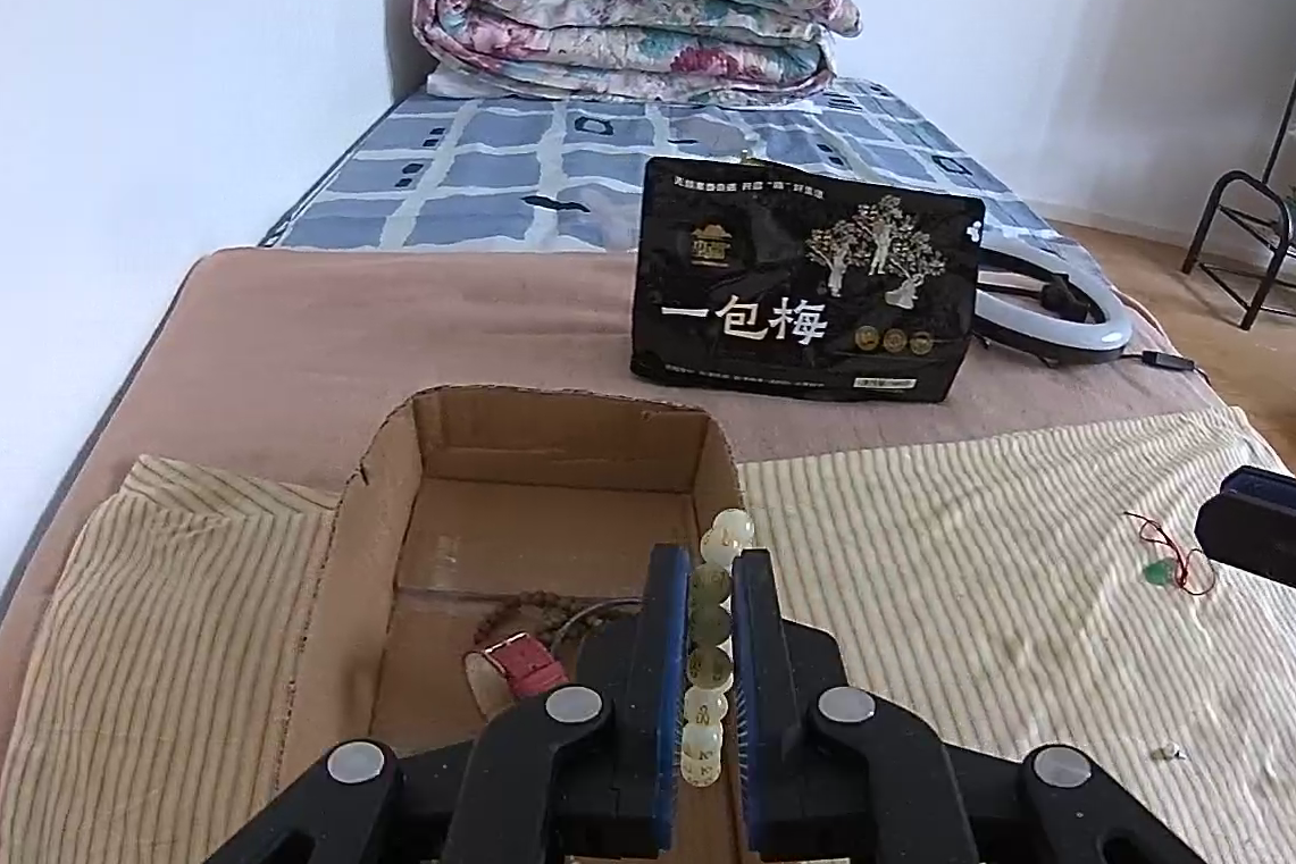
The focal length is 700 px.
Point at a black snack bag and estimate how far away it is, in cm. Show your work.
Position in the image: (787, 280)
Edge pixels: (794, 395), (816, 175)
Span in the image = √((816 − 794)² + (395 − 175)²) = 221 px
Real span ≈ 15.0 cm
Depth = focal length × real span / span in the image = 700 × 15.0 / 221 = 47.5 cm
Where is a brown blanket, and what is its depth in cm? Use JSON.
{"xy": [276, 363], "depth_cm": 43.2}
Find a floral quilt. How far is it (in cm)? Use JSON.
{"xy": [667, 9], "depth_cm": 102.0}
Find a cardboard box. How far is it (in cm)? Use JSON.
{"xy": [484, 496], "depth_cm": 36.3}
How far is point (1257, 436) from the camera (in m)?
0.517
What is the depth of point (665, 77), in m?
1.086
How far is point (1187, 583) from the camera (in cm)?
37.2
